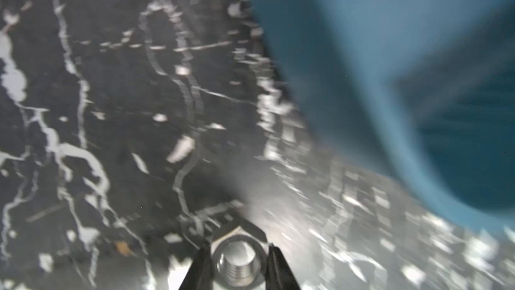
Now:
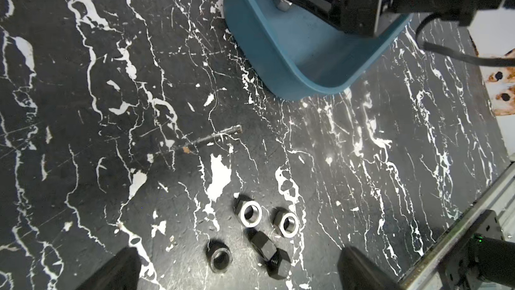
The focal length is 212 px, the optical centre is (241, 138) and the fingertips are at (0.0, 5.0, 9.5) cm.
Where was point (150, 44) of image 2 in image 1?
[60, 23]
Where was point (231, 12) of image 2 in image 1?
out of view
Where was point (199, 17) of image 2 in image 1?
out of view
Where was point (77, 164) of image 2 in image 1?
out of view
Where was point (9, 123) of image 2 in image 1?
out of view
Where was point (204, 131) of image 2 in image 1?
[163, 212]
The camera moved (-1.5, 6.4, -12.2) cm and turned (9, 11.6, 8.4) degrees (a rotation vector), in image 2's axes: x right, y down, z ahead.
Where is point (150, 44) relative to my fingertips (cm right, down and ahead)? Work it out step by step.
Same point in image 1: (60, 23)
Lens distortion: small
Corrected for the turn = (60, 23) rotated by (-9, -11.6, -8.4) degrees = (-30, 76)
Parallax in x = -30 - 150 = -180 px
Pixels from centre = -30 - 241 = -271 px
Depth = (focal length * move right - pixels from centre * move ahead) / parallax = (212 * (-1.5) - (-271) * (-12.2)) / (-180) = (-318 - 3306.2) / (-180) = -3624.2 / (-180) = 20.1 cm
Right of the camera: about -8.6 cm
Down from the camera: about -8.4 cm
Offset = (right, down, depth) - fingertips = (-8.6, -8.4, 20.1) - (0.0, 5.0, 9.5) = (-8.6, -13.4, 10.6) cm
Would the fingertips close on that exact spot? no
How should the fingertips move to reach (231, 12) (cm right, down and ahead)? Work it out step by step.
Same point in image 1: out of view, so can't triangulate
Estimated depth: about 21.0 cm
Right of the camera: about -1.0 cm
Down from the camera: about -11.6 cm
Offset = (right, down, depth) - fingertips = (-1.0, -11.6, 21.0) - (0.0, 5.0, 9.5) = (-1.0, -16.6, 11.5) cm
Would the fingertips close on that exact spot? no
